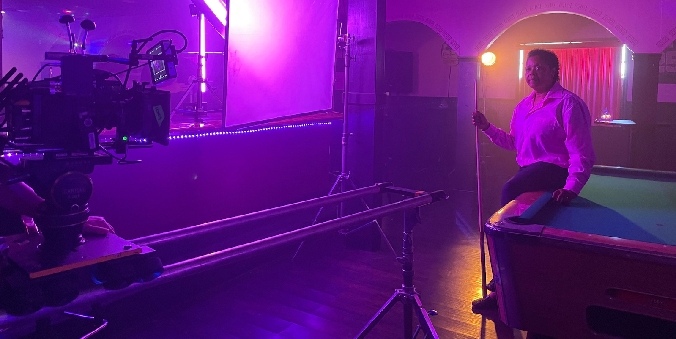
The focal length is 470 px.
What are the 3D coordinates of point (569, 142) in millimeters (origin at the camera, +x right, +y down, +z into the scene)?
(1325, -155, 2676)

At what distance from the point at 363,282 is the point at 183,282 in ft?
4.25

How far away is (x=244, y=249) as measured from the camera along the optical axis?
1.23 meters

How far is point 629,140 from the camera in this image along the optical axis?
260 inches

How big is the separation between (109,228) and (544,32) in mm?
8444

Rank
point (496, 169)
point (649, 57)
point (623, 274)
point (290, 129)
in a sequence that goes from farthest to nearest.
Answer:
point (496, 169), point (649, 57), point (290, 129), point (623, 274)

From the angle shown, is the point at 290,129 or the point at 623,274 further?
the point at 290,129

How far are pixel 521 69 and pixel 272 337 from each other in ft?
23.4

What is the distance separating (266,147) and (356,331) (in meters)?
1.94

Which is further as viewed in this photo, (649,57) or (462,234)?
(649,57)

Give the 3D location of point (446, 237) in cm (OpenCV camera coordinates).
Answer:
(107, 67, 461)

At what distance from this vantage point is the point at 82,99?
3.34 feet

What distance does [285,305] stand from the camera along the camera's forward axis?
10.1 feet

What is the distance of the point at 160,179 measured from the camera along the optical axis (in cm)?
311

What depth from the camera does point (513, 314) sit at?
5.99 ft

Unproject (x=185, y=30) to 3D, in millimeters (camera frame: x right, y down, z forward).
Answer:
(-2684, -2453, 8234)

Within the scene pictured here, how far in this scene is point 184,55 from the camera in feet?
24.6

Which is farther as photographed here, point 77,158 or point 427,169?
point 427,169

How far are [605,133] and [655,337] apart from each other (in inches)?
268

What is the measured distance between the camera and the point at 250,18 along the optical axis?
10.2ft

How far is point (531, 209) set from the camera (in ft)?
7.04

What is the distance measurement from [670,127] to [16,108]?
7832 mm

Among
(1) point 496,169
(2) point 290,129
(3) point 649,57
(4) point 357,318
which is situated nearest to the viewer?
(4) point 357,318
